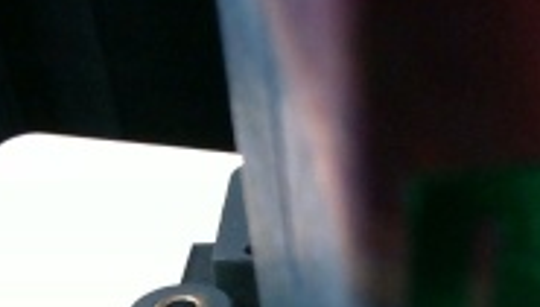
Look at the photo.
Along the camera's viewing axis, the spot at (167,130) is 145.5 cm out.
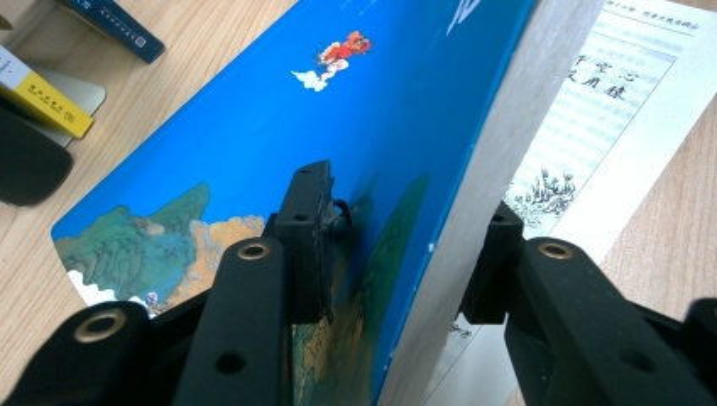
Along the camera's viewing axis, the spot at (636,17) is 17.3 cm out.
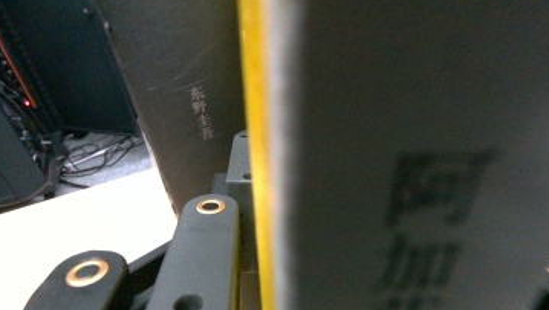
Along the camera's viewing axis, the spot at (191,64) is 10.3 cm out.
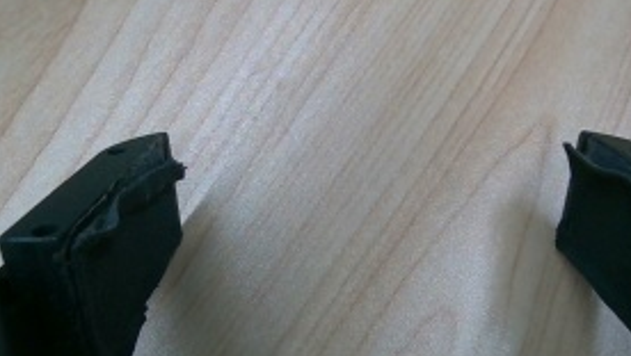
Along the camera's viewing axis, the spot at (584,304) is 9.4 cm out.
